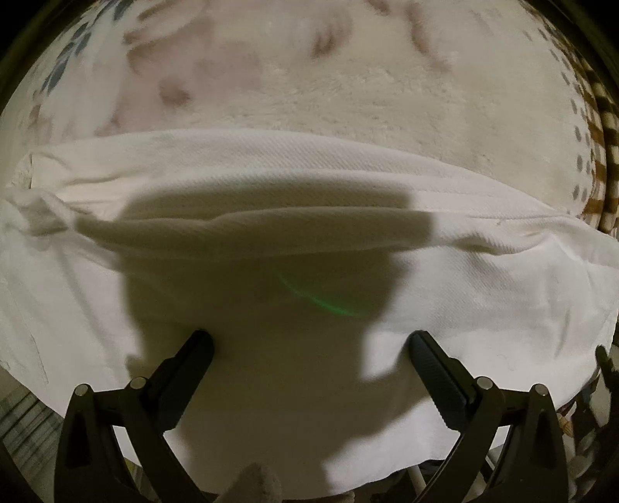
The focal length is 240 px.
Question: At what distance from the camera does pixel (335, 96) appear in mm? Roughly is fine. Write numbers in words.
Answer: eighty-four millimetres

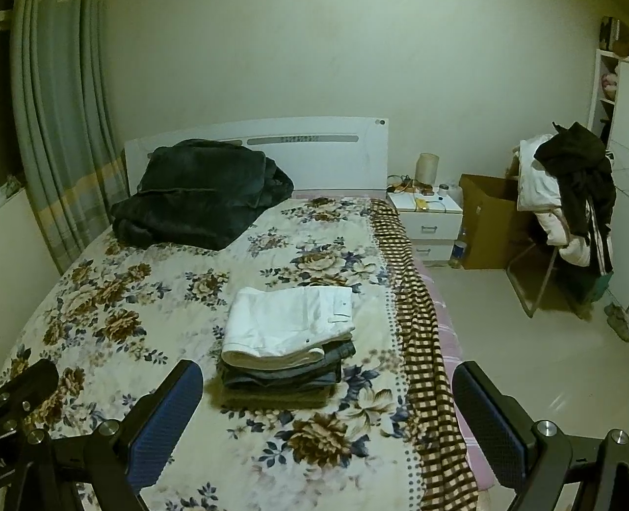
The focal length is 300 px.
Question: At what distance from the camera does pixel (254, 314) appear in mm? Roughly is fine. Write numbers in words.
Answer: seven hundred eighty-six millimetres

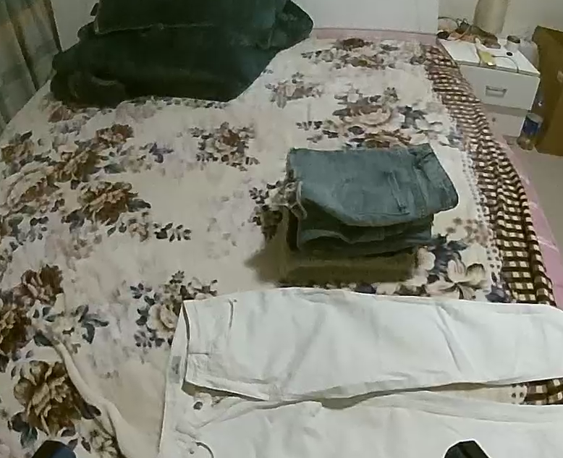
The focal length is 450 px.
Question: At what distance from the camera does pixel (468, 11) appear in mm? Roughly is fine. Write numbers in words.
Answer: one thousand nine hundred ninety-nine millimetres

